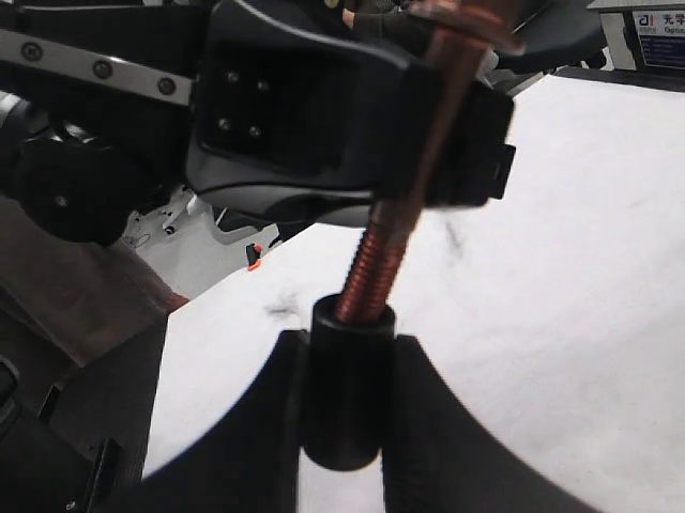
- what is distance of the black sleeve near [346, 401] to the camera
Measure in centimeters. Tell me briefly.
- Roughly 10.2 centimeters.
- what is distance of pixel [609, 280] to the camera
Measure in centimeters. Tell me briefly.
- Roughly 35.8 centimeters.
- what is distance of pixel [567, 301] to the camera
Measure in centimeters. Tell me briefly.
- Roughly 36.1 centimeters.
